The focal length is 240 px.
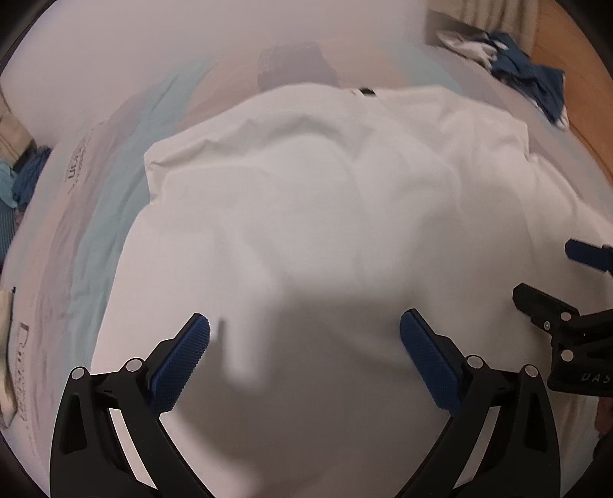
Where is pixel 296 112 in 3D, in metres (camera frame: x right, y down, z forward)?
(-0.007, -0.133, 0.197)

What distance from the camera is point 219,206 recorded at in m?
0.192

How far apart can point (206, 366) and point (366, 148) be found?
21.6 cm

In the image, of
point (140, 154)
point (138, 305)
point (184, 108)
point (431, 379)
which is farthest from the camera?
point (184, 108)

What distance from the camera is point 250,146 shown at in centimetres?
20.8

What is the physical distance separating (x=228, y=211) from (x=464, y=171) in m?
0.219

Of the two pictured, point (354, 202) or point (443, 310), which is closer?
point (443, 310)

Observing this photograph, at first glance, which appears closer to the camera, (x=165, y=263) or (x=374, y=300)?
(x=374, y=300)

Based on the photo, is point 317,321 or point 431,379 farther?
point 317,321

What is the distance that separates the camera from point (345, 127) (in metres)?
0.197

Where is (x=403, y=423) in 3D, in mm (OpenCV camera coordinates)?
(63, 107, 114)

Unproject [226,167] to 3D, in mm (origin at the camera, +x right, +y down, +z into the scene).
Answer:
(-74, -81, 210)

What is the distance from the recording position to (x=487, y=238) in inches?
6.22

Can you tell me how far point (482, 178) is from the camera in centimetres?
17.8

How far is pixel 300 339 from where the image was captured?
0.478 ft

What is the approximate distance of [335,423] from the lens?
119 millimetres

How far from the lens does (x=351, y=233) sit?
169mm

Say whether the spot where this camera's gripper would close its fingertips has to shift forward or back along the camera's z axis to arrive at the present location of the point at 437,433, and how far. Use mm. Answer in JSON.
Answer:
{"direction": "back", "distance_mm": 26}

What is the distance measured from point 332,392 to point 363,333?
42 mm

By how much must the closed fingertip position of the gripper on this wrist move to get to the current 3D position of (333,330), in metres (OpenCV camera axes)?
(0.019, 0.014, 0.015)

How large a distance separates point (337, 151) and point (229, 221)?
0.110 m

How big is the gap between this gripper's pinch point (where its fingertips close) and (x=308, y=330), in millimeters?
22

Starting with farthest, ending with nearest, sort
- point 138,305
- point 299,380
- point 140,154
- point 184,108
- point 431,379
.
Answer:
point 184,108
point 140,154
point 138,305
point 299,380
point 431,379

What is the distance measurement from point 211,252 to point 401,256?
140mm

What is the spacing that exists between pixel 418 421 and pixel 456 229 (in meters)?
0.145

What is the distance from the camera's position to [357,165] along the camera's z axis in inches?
7.50

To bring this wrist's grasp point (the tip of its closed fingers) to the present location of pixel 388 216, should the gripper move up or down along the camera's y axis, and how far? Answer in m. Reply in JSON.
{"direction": "up", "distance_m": 0.063}
